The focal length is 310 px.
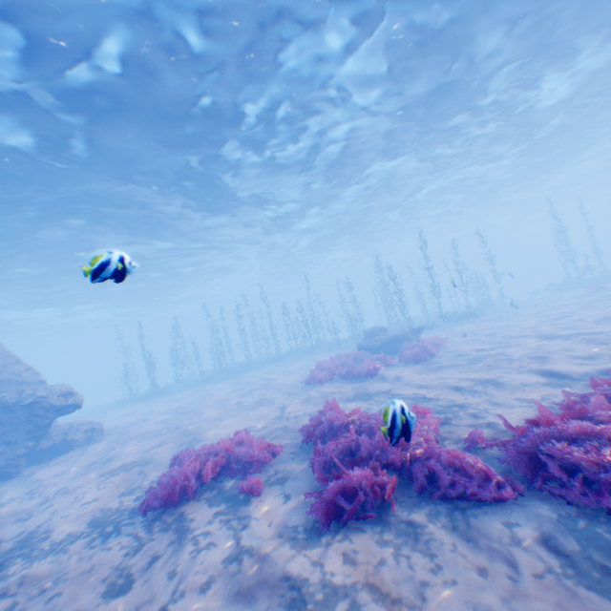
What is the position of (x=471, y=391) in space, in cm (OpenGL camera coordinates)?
(422, -220, -778)

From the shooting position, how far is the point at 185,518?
5203 millimetres

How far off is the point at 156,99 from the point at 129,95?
3.02 feet

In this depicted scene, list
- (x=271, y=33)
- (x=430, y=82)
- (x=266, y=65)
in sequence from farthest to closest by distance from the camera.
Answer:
1. (x=430, y=82)
2. (x=266, y=65)
3. (x=271, y=33)

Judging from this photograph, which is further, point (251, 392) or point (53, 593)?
point (251, 392)

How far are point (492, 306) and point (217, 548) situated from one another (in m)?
32.1

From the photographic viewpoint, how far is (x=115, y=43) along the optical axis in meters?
9.55

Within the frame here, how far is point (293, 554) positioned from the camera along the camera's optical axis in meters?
3.72

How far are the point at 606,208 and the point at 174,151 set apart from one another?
10415 centimetres

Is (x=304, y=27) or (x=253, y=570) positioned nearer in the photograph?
(x=253, y=570)

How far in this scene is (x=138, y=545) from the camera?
4773 millimetres

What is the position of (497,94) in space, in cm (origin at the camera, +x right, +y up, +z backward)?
(1091, 1199, -1733)

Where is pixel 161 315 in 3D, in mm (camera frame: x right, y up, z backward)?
(-30027, -2095, -63844)

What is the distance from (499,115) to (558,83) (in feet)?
9.79

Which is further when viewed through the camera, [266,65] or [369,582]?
[266,65]

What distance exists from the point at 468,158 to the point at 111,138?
2512cm

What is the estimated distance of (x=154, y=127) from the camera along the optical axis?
13.3 m

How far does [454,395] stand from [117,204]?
20.4 metres

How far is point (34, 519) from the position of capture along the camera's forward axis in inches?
270

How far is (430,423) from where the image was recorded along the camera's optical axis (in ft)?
18.5

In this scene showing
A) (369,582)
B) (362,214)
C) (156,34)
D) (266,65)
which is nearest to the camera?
(369,582)

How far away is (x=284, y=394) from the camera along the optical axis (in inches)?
536

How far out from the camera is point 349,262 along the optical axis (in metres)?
58.4
